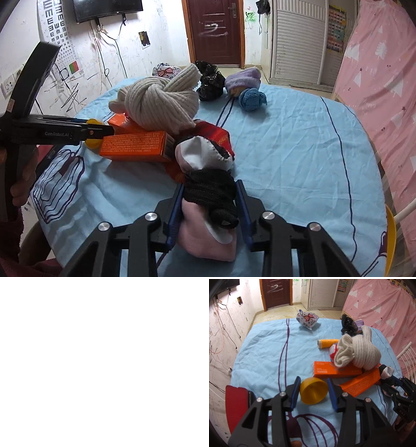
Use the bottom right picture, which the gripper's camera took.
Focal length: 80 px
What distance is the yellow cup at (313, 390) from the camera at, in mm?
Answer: Depth: 105 mm.
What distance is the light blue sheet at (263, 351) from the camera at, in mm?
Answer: Depth: 157 mm.
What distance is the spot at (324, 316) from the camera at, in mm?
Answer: Depth: 1720 mm.
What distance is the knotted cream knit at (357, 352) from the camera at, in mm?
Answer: Depth: 100 mm.
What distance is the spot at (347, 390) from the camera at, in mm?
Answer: Depth: 106 mm.
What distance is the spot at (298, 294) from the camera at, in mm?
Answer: Depth: 1717 mm.
